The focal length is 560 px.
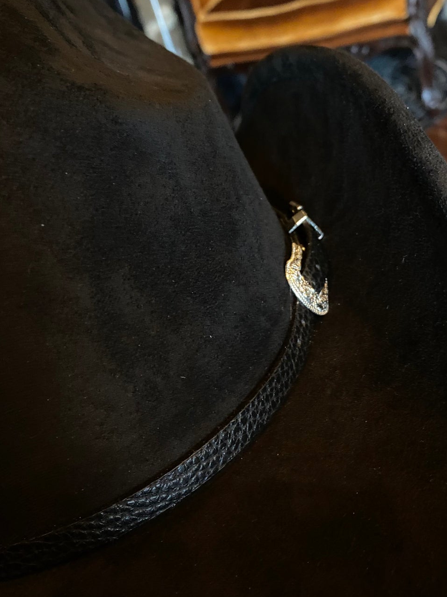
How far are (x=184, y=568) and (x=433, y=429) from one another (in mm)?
218

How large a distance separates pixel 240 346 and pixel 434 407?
0.16 m

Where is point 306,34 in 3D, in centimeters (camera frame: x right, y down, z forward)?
(32, -100, 207)

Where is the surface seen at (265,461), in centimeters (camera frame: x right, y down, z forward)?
(4, 14, 49)

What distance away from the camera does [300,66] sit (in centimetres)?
64

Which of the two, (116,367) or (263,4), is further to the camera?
(263,4)

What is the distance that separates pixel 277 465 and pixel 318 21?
1.96 metres

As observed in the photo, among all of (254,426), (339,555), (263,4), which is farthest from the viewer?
(263,4)

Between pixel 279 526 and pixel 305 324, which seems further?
pixel 305 324

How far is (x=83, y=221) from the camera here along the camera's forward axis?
40 cm

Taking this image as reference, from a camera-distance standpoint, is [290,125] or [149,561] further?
[290,125]

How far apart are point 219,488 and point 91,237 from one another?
0.24 meters

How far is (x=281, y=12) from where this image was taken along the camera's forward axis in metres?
2.08

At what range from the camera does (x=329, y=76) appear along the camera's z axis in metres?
0.59

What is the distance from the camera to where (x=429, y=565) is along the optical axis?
383mm

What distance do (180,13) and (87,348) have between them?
223cm

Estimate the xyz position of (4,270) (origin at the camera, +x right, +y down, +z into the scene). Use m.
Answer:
(-0.15, -0.02, 0.38)

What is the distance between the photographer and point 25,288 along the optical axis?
0.38 meters

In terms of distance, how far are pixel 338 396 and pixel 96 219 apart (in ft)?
0.86

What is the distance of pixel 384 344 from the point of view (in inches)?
20.5

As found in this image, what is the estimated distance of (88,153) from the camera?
40 cm

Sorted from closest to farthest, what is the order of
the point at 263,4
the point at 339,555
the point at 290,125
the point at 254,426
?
the point at 339,555, the point at 254,426, the point at 290,125, the point at 263,4

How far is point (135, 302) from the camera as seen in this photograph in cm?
42
